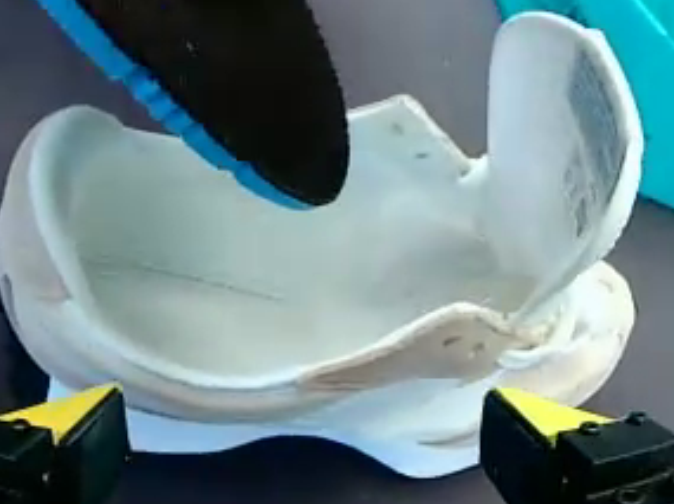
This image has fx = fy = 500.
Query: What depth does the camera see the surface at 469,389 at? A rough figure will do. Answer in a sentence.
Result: I'd estimate 18 centimeters.
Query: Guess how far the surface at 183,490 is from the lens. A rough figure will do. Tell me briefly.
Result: Depth: 17 centimeters.
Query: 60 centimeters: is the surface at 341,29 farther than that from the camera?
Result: no
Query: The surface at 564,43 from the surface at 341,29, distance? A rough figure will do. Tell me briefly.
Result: About 30 centimeters apart.
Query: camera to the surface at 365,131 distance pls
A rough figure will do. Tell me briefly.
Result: About 16 centimeters from the camera.
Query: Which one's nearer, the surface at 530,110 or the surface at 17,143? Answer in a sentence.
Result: I'd say the surface at 530,110.
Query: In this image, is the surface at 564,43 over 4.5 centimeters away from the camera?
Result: yes
